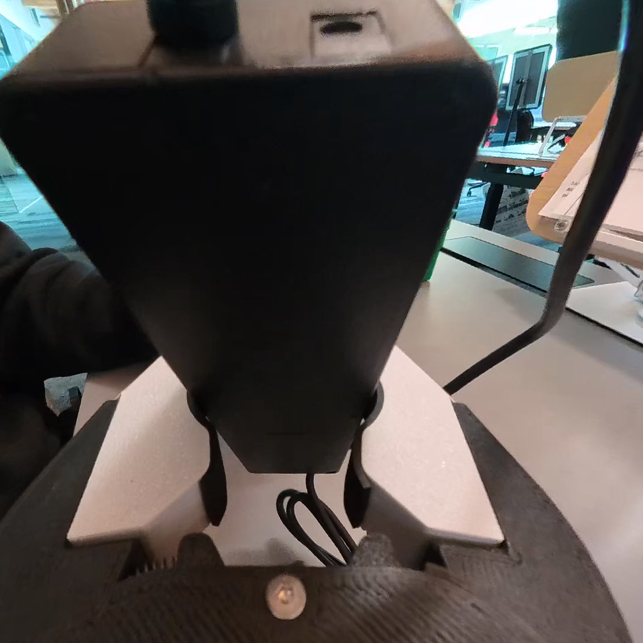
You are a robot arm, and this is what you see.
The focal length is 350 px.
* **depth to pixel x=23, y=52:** 4774 mm
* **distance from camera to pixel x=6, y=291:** 320 mm
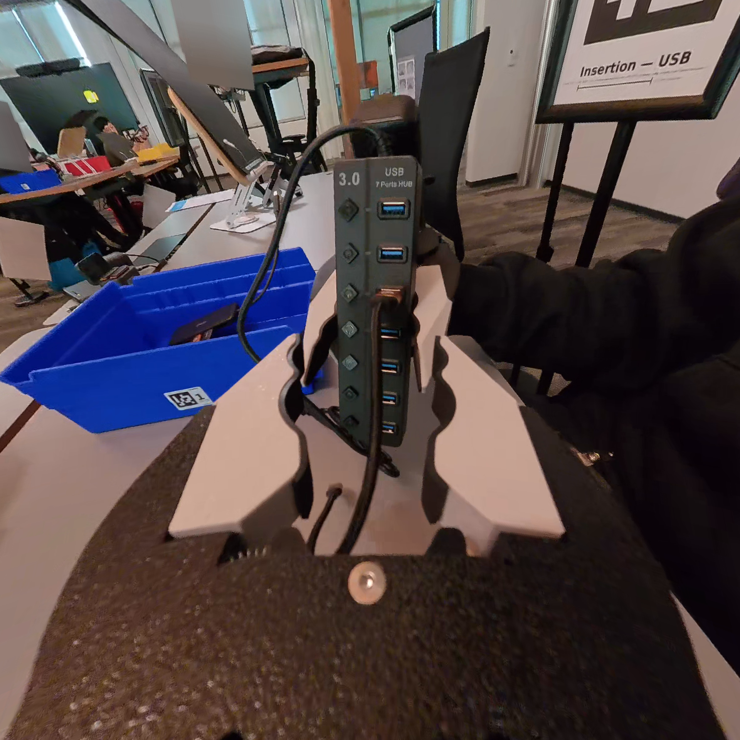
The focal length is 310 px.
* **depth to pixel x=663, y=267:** 299 mm
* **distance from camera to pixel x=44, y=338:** 338 mm
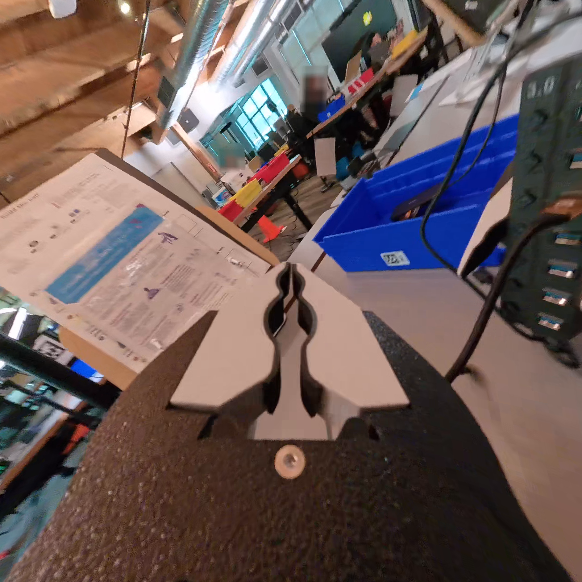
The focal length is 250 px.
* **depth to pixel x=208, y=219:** 502 mm
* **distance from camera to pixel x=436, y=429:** 59 mm
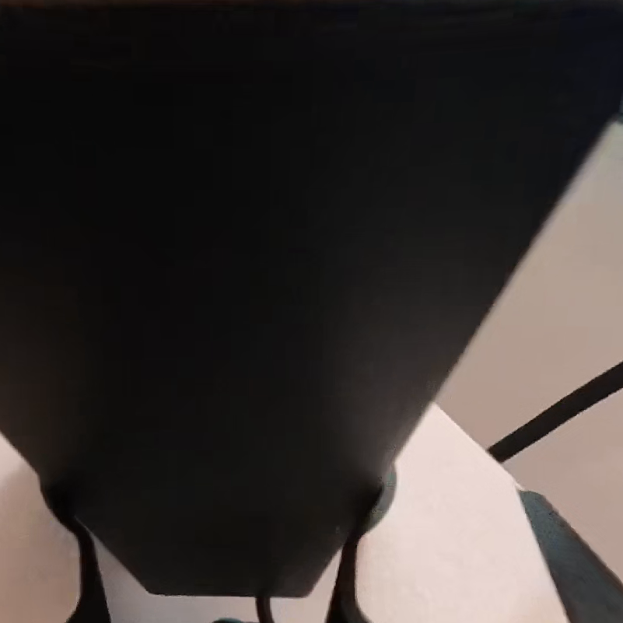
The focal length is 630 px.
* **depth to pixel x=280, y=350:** 57 mm
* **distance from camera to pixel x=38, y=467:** 75 mm
